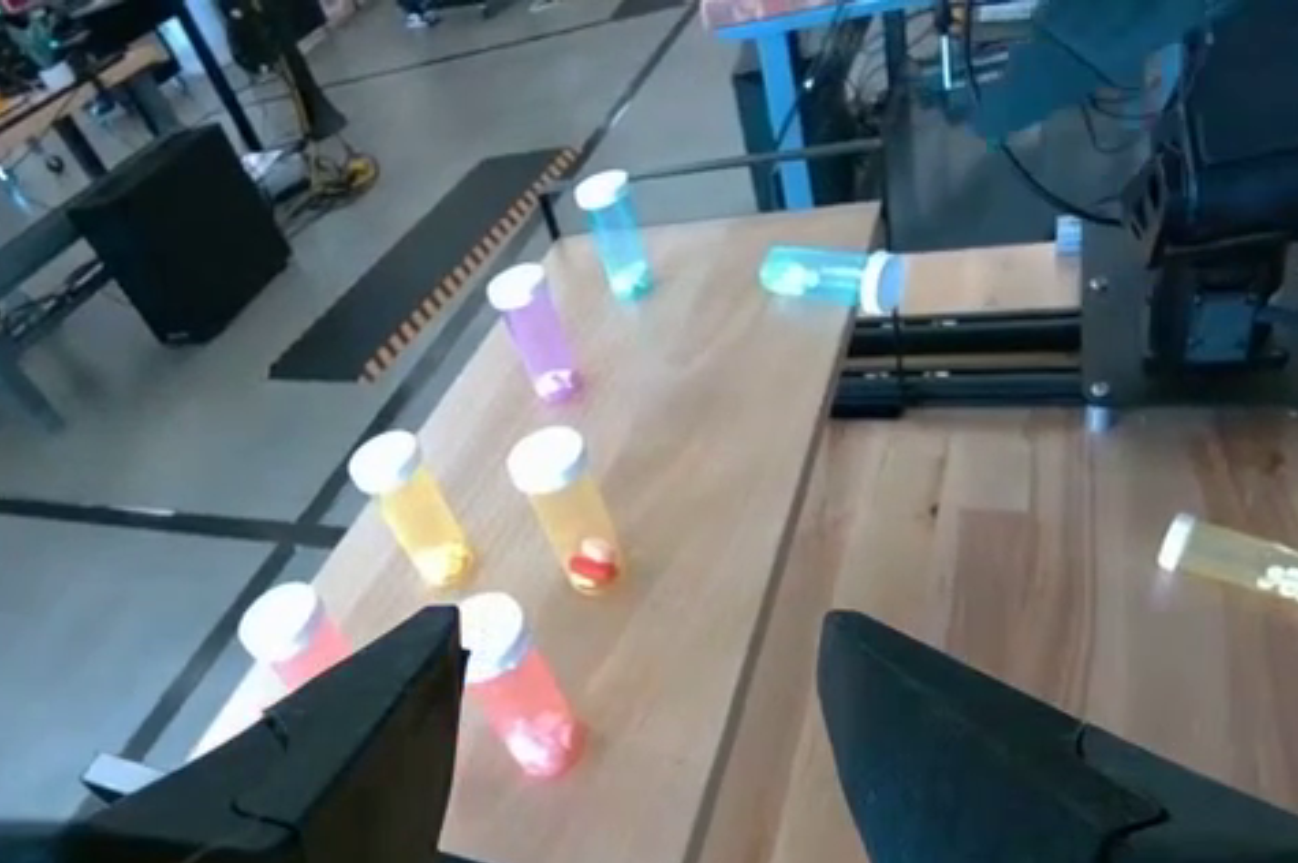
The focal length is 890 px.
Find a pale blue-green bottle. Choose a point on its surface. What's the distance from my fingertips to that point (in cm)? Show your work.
Where the fingertips would meet: at (658, 653), depth ~ 11.0 cm
Pale blue-green bottle: at (823, 274), depth ~ 42.3 cm
Forward = object depth - fingertip depth = 42.3 - 11.0 = 31.3 cm
Right of the fingertips ~ 10.8 cm
Down from the fingertips ~ -12.6 cm
Distance = sqrt(forward**2 + right**2 + down**2) = sqrt(31.3**2 + 10.8**2 + (-12.6)**2) = 35.4 cm
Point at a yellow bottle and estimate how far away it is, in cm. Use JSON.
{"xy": [386, 465], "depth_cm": 32.1}
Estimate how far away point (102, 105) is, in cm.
352.8
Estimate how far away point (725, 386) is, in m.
0.392
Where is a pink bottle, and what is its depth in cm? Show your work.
Position in the image: (512, 686)
Opposite edges: (476, 706), (548, 668)
Size in pixels = sqrt((548 - 476)**2 + (706 - 668)**2) = 81 px
Actual size ~ 2.3 cm
Depth = focal length * actual size / size in pixels = 890 * 2.3 / 81 = 25.3 cm
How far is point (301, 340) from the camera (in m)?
2.979
